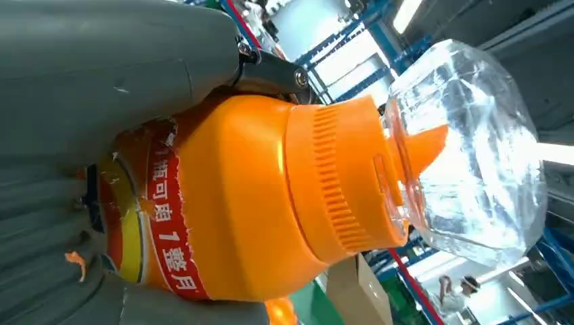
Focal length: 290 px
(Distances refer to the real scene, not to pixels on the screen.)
Distance from pixel (348, 303) to pixel (355, 311)? -> 1.2 inches.
From this vantage point, how far off is pixel (355, 311)? -> 33.4 inches.
depth from camera for pixel (348, 303) -> 33.6 inches.
I want to know how far pixel (365, 307) is from the camera. -> 33.1 inches.
